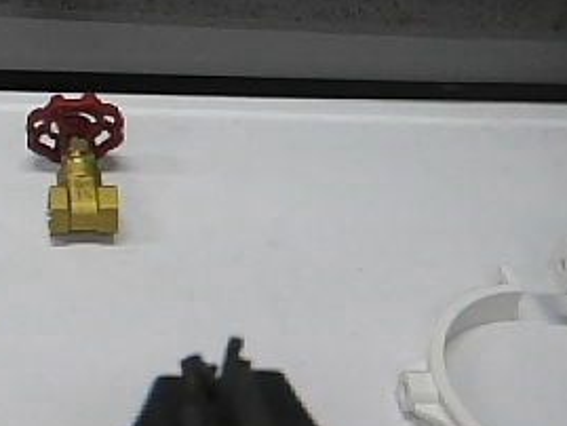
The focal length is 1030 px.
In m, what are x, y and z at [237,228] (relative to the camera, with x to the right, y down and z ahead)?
(-0.024, 0.008, 0.542)

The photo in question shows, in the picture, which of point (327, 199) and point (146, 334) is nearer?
point (146, 334)

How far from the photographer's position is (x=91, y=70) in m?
0.613

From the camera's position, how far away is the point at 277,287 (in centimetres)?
51.3

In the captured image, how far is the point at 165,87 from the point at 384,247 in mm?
177

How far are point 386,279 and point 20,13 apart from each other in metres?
0.249

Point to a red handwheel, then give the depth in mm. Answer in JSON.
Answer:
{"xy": [79, 112], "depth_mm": 529}

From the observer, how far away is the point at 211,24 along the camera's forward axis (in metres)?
0.606

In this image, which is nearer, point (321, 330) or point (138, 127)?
point (321, 330)

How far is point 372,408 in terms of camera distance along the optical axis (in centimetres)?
46.5

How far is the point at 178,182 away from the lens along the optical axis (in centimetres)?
56.4

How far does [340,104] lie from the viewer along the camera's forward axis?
651 mm

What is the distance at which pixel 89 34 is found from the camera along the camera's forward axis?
1.953 feet

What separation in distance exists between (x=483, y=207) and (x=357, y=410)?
0.179 metres

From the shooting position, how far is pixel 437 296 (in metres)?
0.531

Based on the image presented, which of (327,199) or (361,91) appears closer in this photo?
(327,199)

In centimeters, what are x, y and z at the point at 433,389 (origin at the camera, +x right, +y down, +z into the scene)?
(6.5, 7.7, 46.0)

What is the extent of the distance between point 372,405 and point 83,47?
0.276 m
